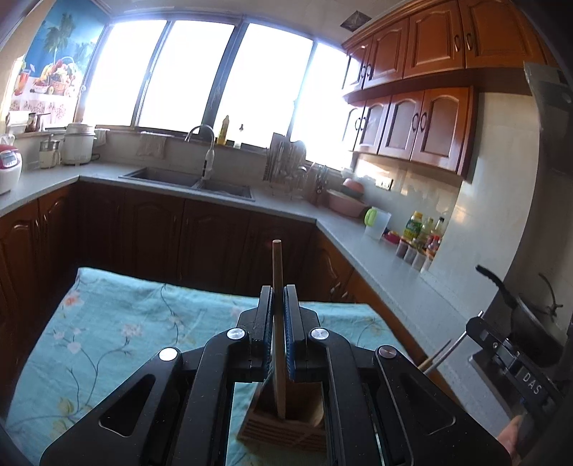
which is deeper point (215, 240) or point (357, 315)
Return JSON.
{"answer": "point (215, 240)"}
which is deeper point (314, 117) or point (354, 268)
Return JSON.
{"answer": "point (314, 117)"}
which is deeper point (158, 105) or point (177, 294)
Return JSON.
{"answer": "point (158, 105)"}
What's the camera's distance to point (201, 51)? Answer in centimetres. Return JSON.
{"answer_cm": 128.3}
